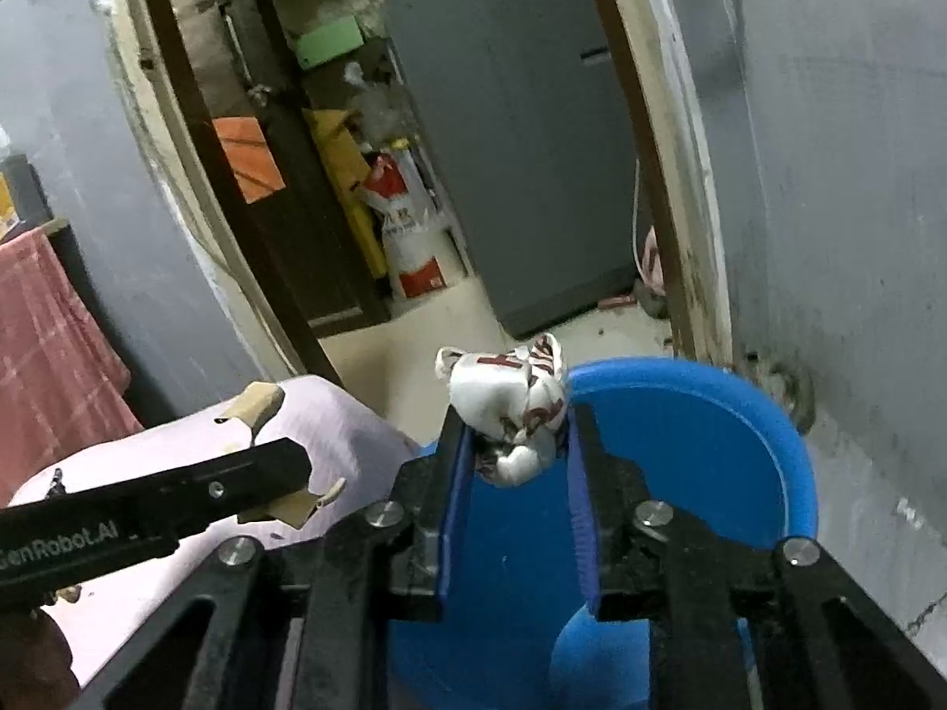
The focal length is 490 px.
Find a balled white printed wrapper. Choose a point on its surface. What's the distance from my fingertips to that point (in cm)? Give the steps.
Where the fingertips would meet: pixel (517, 433), depth: about 12.9 cm
Balled white printed wrapper: pixel (514, 414), depth: about 10.5 cm
Ahead = object depth - fingertip depth = 10.5 - 12.9 = -2.4 cm
Right of the fingertips: about -0.1 cm
Down from the fingertips: about -1.1 cm
Total distance = sqrt(ahead^2 + right^2 + down^2) = sqrt((-2.4)^2 + (-0.1)^2 + (-1.1)^2) = 2.6 cm
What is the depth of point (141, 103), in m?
0.500
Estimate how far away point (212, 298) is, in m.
0.639
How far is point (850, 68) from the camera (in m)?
0.398
